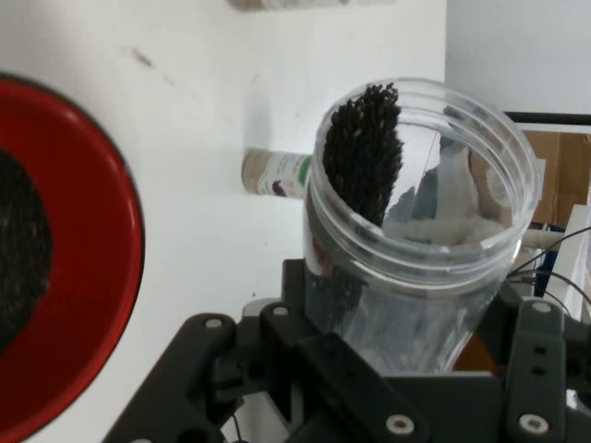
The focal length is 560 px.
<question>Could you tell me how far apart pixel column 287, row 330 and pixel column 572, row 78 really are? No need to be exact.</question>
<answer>Close to 1.12m.</answer>
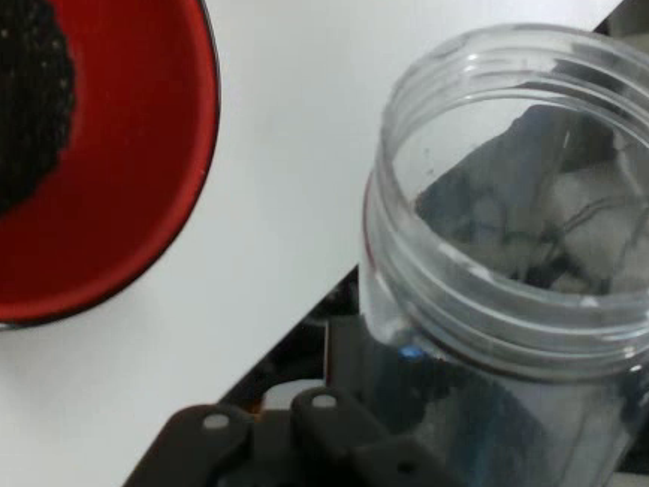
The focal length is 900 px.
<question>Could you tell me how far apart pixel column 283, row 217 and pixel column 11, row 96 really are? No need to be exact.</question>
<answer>Close to 0.16m.</answer>
